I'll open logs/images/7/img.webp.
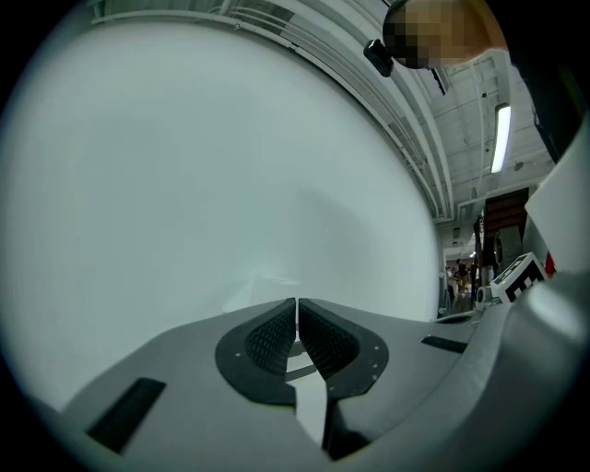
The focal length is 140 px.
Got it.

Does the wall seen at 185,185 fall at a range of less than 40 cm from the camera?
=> yes
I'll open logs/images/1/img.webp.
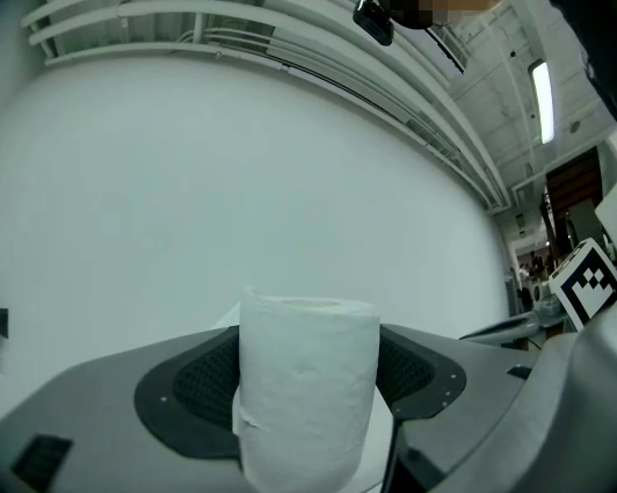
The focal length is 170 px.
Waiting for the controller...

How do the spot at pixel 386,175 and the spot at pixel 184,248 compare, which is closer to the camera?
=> the spot at pixel 184,248
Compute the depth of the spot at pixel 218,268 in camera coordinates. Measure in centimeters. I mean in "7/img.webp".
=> about 22.2 cm
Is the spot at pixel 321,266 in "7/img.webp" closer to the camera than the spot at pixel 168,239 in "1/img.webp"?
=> yes
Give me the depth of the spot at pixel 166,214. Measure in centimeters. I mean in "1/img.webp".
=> about 41.0 cm
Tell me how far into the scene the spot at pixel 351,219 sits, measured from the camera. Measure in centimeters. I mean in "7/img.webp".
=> about 45.6 cm
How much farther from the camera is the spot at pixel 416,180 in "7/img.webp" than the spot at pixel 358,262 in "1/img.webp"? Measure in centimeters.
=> 107.0 cm
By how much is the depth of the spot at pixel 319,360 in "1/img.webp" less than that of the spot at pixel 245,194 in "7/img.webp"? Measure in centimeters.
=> 20.7 cm
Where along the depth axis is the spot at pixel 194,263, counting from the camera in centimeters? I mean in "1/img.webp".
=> about 41.0 cm
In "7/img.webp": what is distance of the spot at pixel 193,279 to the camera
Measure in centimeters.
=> about 19.5 cm
